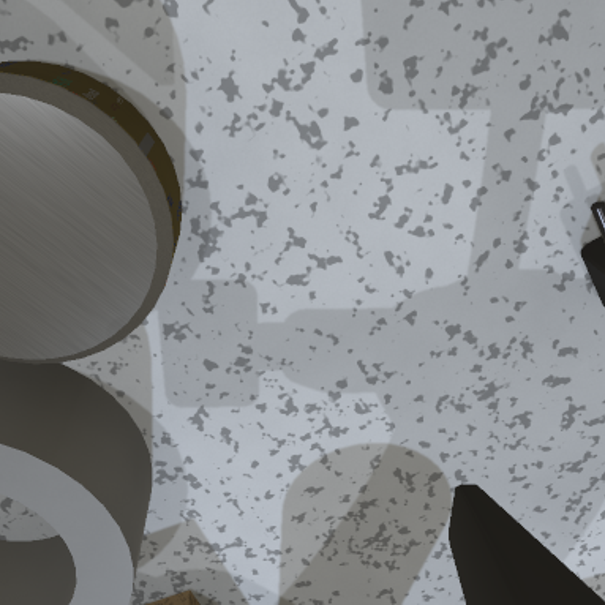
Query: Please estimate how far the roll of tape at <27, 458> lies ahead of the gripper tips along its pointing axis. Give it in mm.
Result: 57 mm
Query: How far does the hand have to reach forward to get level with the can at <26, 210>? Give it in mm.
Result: 68 mm
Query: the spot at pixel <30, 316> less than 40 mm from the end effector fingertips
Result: no
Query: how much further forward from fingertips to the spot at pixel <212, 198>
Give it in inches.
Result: 4.1 in
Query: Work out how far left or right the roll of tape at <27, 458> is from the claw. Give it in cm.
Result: left: 6.3 cm
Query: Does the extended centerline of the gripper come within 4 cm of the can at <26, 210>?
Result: no
